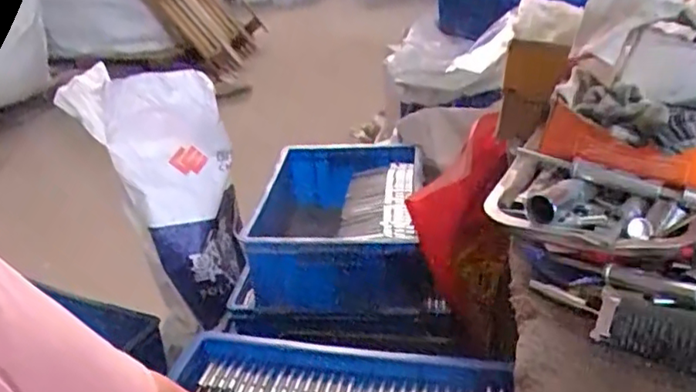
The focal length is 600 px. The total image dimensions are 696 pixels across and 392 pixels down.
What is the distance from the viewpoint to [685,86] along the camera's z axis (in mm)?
545

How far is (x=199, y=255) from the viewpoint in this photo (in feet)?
3.542

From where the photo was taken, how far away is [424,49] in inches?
62.94

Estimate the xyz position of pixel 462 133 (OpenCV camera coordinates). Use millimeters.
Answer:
(227, -123, 1190)

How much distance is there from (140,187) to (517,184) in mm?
686

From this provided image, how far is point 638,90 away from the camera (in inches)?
21.07

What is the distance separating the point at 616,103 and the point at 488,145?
16.21 inches

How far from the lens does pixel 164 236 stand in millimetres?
1073

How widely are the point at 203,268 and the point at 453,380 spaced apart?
57.2 cm

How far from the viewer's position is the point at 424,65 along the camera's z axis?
1.576 m

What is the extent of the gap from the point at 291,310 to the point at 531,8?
603 millimetres

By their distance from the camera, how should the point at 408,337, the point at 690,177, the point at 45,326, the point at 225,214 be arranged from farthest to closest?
the point at 225,214 → the point at 408,337 → the point at 690,177 → the point at 45,326

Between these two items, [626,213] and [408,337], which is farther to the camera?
[408,337]

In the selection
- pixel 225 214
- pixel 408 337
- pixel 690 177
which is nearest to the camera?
pixel 690 177

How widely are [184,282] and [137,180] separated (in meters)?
0.205

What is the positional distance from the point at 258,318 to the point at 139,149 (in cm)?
36.4

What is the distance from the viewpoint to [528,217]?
1.814 feet

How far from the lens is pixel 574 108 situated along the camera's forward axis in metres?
0.575

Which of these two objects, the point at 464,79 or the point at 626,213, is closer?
the point at 626,213

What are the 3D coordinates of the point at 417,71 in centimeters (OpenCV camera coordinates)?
(18.7, -33.4, 161.1)

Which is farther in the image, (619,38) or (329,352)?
(329,352)

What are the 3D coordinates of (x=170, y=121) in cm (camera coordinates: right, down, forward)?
(-31.8, -13.3, 107.3)

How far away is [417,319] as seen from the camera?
0.965 metres
